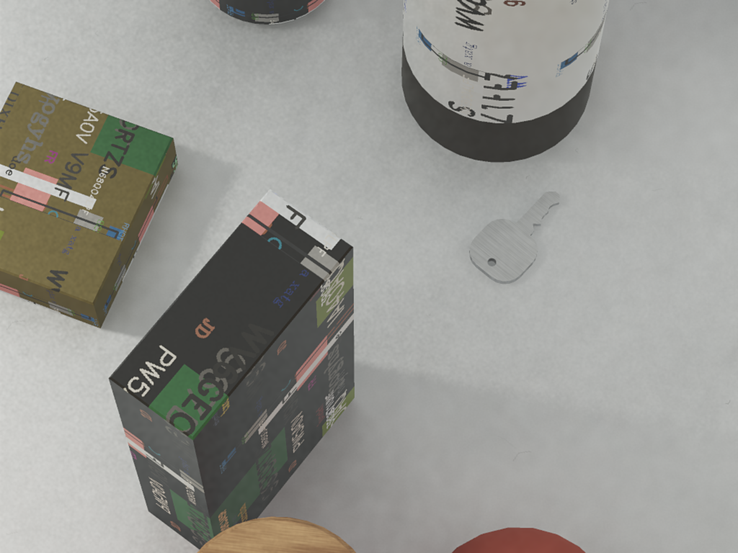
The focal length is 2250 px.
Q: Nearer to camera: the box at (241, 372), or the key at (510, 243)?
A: the box
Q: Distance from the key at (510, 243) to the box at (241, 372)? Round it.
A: 9 inches
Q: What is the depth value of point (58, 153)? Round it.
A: 39 inches
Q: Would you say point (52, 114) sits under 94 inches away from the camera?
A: yes
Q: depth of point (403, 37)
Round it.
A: 39 inches
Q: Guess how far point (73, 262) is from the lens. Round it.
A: 38 inches
